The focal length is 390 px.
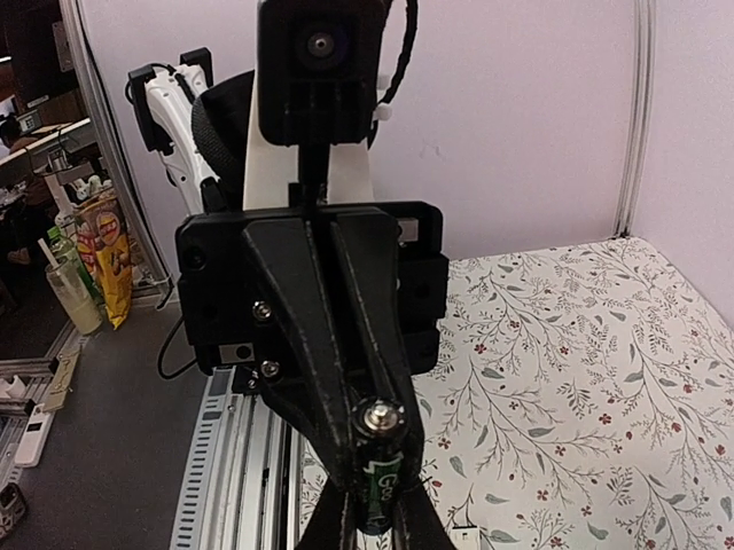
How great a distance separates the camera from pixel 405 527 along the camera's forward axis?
63mm

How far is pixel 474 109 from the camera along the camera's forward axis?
628mm

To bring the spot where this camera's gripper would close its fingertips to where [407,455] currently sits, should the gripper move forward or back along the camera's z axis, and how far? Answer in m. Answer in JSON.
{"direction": "back", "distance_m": 0.025}

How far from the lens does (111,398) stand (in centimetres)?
53.2

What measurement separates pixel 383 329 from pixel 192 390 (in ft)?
1.812

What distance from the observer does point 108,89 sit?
1.751 feet

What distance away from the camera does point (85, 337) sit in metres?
0.671

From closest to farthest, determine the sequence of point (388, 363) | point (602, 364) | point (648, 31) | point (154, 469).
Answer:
point (388, 363)
point (154, 469)
point (602, 364)
point (648, 31)

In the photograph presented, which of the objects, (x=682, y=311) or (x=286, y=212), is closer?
(x=286, y=212)

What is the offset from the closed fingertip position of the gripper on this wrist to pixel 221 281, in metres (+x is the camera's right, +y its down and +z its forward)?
(-0.051, -0.049, 0.034)

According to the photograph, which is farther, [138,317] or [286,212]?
[138,317]

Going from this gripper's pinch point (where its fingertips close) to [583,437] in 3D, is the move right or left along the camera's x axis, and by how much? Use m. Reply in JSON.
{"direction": "right", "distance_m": 0.257}

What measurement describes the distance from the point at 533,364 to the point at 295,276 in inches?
19.28

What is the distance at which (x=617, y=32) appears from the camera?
0.541 meters

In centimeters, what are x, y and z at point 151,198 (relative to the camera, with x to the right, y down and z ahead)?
(-41.6, -14.1, 66.5)

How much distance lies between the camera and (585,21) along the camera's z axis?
20.98 inches

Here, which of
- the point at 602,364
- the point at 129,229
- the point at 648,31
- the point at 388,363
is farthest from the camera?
the point at 129,229

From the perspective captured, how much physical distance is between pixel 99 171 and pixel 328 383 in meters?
0.879

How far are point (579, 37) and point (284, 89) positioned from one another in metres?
0.712

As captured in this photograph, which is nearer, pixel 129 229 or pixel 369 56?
pixel 369 56

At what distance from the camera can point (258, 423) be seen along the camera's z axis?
1.574ft

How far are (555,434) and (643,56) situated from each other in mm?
694

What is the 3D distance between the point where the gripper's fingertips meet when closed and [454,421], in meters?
0.396

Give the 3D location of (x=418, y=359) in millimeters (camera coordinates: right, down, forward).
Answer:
(20, 34, 151)

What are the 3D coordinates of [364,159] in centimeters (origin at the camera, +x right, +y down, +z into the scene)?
(-0.2, -4.3, 14.5)

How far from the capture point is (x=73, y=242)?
2.225ft

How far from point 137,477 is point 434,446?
395 millimetres
